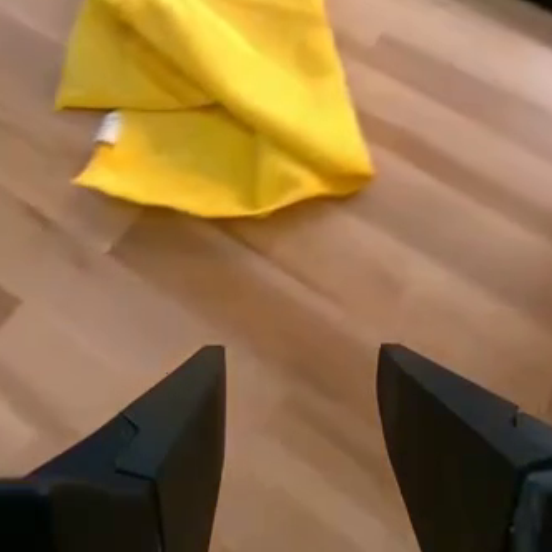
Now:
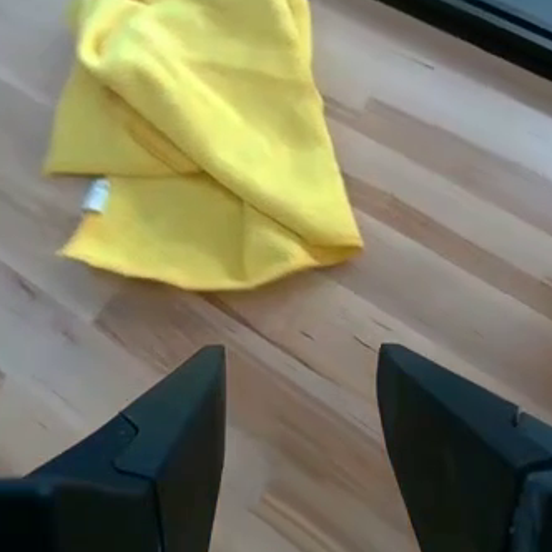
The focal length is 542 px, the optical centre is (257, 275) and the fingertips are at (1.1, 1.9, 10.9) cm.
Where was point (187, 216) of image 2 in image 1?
[200, 147]
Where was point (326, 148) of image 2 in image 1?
[339, 82]
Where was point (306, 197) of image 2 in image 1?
[319, 129]
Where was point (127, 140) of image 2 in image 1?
[139, 75]
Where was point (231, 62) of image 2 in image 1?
out of view
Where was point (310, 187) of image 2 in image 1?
[323, 119]
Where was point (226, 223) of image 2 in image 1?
[239, 154]
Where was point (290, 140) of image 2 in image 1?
[303, 73]
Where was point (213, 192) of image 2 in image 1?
[226, 124]
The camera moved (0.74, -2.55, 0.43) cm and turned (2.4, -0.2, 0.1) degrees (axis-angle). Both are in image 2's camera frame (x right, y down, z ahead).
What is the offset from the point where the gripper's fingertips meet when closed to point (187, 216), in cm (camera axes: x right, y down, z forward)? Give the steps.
In image 1: (200, 147)
Lens distortion: small
Corrected for the turn = (200, 147) rotated by (-2.4, 0.2, -0.1) degrees = (202, 171)
Shift in y = 171 - 216 = -45 px
Pixels from centre = 171 - 275 = -104 px
Depth = (focal length * move down - pixels from centre * move ahead) / shift = (542 * (-2.55) - (-104) * 0.43) / (-45) = (-1382.1 - (-44.72)) / (-45) = -1337.38 / (-45) = 29.7 cm
Right of the camera = (x - centre x) * depth / focal length = (187 - 257) * 29.7 / 542 = -3.8 cm
Down from the camera = (y - centre y) * depth / focal length = (216 - 275) * 29.7 / 542 = -3.2 cm
Offset = (right, down, depth) - fingertips = (-3.8, -3.2, 29.7) - (1.1, 1.9, 10.9) = (-4.9, -5.1, 18.8) cm
Between the fingers? no
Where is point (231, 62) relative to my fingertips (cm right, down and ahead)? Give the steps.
In image 1: out of view, so can't triangulate
Depth by eye ~ 30.0 cm
Right of the camera = (x - centre x) * depth / focal length = (231 - 257) * 30.0 / 542 = -1.4 cm
Down from the camera = (y - centre y) * depth / focal length = (62 - 275) * 30.0 / 542 = -11.8 cm
Offset = (right, down, depth) - fingertips = (-1.4, -11.8, 30.0) - (1.1, 1.9, 10.9) = (-2.5, -13.7, 19.1) cm
Between the fingers? no
